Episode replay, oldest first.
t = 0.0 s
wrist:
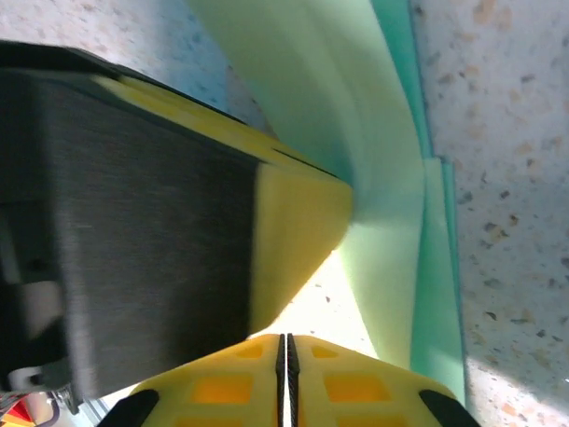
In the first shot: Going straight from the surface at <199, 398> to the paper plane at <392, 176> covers 6.6 cm.
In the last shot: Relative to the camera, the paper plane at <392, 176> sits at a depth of 9.2 cm.
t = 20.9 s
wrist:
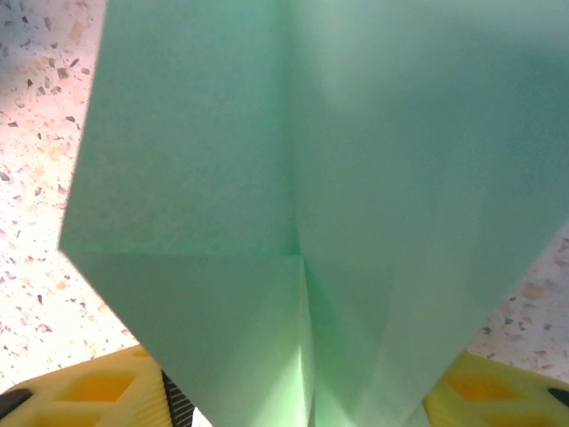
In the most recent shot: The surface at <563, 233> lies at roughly 7.6 cm from the camera.
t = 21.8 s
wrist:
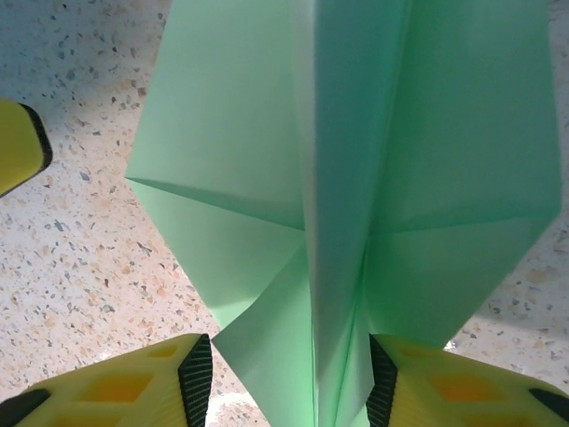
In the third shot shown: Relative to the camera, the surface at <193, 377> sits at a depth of 7.9 cm.
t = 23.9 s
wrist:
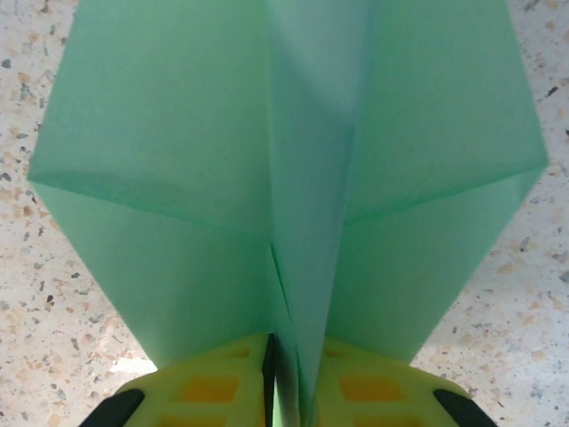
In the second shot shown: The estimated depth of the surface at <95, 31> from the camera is 9.0 cm.
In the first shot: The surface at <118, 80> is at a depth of 8.2 cm.
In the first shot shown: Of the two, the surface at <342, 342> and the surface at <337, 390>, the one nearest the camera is the surface at <337, 390>.
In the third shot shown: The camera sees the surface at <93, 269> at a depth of 14.4 cm.
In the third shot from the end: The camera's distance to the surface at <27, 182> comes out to 10.9 cm.
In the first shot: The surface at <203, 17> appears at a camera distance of 12.0 cm.
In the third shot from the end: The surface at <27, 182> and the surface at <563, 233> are 14.1 cm apart.
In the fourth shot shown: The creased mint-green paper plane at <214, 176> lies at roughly 8.9 cm from the camera.
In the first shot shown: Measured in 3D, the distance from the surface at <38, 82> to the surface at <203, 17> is 8.7 cm.
